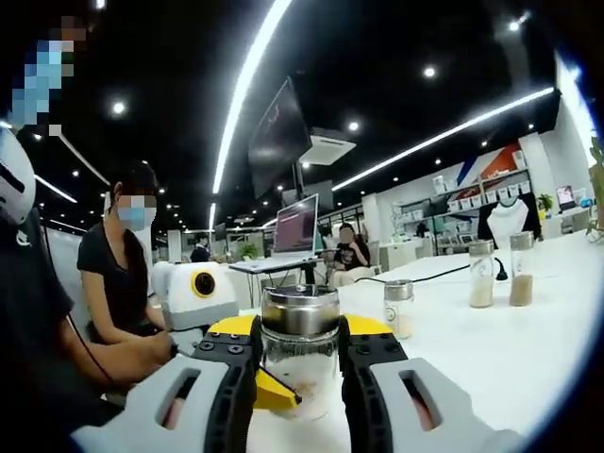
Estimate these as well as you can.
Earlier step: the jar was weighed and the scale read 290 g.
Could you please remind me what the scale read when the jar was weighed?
The scale read 290 g.
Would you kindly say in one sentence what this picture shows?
It shows a wide-angle view of a gripper at a clear, metal-lidded jar on a white table in a busy indoor workspace with people and screens.
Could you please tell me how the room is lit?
It is lit by bright linear strip lights and small round spotlights on a dark ceiling.
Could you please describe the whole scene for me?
A gripper with black and yellow parts is at a clear jar with a metallic lid over a white table, with more small lidded jars standing to the right. On the left are people in dark clothing, one wearing a face mask, near a white device with a yellow ring. Behind them is a large room with a dark ceiling, bright strip lights, screens, shelves and another seated person.
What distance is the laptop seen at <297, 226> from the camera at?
0.8 m
